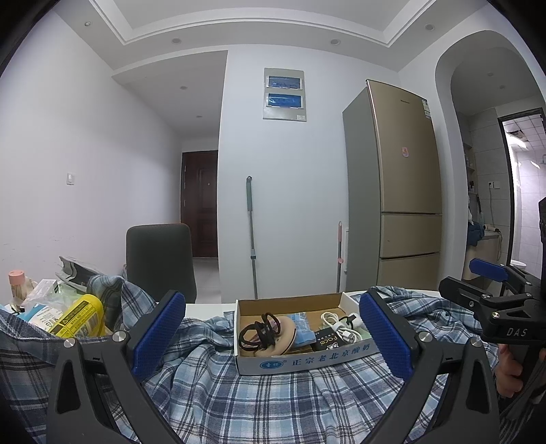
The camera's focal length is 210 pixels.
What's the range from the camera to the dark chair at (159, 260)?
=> The dark chair at (159, 260) is at a depth of 0.93 m.
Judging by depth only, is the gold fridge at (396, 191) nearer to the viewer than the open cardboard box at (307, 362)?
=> No
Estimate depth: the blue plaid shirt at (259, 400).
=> The distance between the lens and the blue plaid shirt at (259, 400) is 0.20 m.
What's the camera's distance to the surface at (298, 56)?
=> From the lens, the surface at (298, 56) is about 1.34 m away.
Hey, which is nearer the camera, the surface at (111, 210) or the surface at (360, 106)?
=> When the surface at (111, 210) and the surface at (360, 106) are compared by distance to the camera, the closer is the surface at (360, 106).
